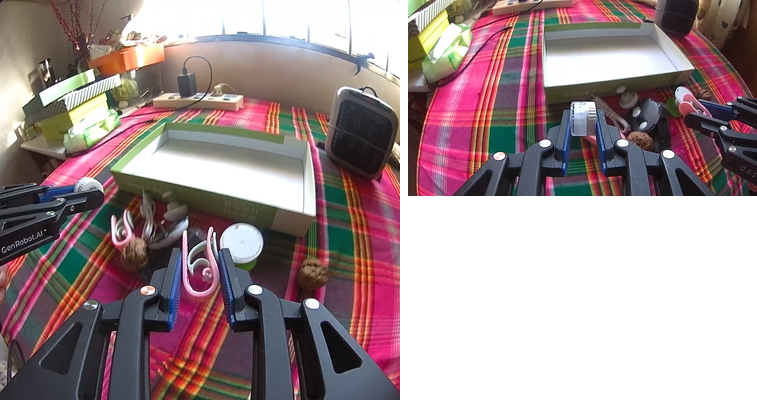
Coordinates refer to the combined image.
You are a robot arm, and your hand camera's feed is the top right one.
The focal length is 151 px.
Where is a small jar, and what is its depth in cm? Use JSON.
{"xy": [583, 121], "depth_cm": 10.1}
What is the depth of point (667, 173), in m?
0.051
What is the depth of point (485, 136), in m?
0.148
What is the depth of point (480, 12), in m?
0.417
